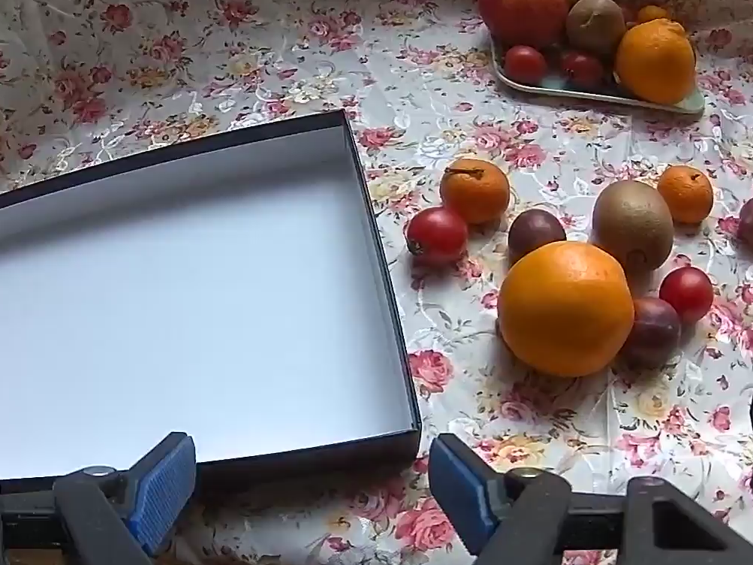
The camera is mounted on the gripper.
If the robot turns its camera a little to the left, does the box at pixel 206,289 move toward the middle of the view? yes
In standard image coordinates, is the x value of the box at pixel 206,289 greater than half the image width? no
